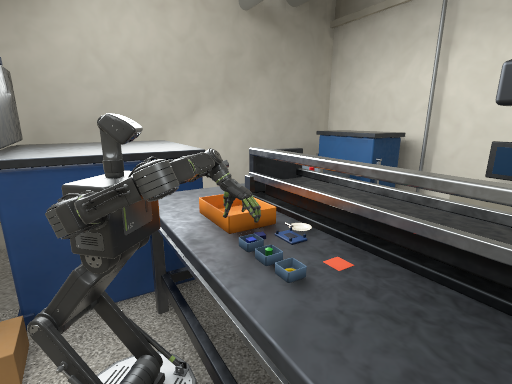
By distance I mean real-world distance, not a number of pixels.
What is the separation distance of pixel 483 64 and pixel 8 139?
469.9cm

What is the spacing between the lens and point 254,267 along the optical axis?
3.380 feet

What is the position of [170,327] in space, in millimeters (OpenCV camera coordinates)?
(-600, 950, 2017)

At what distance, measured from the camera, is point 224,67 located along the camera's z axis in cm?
413.3

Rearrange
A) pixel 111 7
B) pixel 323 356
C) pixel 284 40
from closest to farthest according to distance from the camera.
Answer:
pixel 323 356
pixel 111 7
pixel 284 40

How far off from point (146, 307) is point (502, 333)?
2.176 meters

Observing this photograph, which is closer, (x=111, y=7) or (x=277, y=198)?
(x=277, y=198)

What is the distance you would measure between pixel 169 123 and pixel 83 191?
3214mm

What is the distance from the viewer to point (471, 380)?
1.917 feet

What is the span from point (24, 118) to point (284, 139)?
3517 mm

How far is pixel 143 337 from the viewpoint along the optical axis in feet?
4.396

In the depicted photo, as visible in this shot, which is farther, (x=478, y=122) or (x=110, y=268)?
(x=478, y=122)

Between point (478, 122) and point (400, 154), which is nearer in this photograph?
point (478, 122)

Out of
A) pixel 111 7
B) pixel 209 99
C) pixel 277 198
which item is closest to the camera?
pixel 277 198

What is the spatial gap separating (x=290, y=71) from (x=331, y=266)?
14.250 feet

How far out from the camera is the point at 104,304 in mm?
1316

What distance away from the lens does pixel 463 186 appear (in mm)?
847

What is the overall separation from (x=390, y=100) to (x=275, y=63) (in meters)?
1.848

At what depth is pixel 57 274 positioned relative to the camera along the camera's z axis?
2009mm

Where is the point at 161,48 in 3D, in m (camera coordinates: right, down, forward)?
(-1.199, -1.821, 3.649)

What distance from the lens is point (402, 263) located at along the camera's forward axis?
3.357ft

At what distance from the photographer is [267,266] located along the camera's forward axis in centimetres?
103.8

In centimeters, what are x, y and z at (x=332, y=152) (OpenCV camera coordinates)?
(114.0, -58.9, 428.7)
